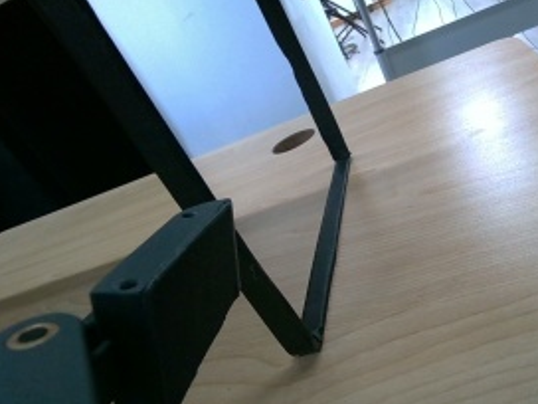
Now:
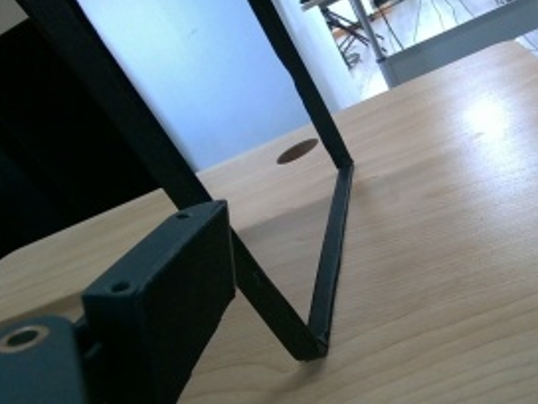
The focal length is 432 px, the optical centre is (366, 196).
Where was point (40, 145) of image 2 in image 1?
[29, 125]
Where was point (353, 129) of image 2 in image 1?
[350, 121]
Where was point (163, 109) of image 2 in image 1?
[156, 94]
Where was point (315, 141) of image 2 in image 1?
[312, 132]
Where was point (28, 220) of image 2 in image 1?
[16, 202]
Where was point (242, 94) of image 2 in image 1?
[237, 80]
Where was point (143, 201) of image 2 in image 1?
[136, 185]
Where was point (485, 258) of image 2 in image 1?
[484, 257]
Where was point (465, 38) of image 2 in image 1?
[464, 33]
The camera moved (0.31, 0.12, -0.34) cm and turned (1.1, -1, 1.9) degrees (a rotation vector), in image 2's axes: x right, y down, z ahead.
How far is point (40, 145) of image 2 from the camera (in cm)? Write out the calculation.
In image 1: (29, 125)
Lens distortion: small
Without the rotation = (29, 125) rotated by (-1.1, 1, -1.9) degrees = (40, 145)
Parallax in x = 40 - 40 = 0 px, too small to triangulate
Depth by eye ≈ 142.3 cm
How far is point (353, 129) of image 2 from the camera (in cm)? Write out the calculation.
In image 1: (350, 121)
Lens distortion: small
Without the rotation = (350, 121) rotated by (-1.1, 1, -1.9) degrees = (355, 130)
Parallax in x = 355 - 353 = 2 px, too small to triangulate
Depth by eye ≈ 44.0 cm
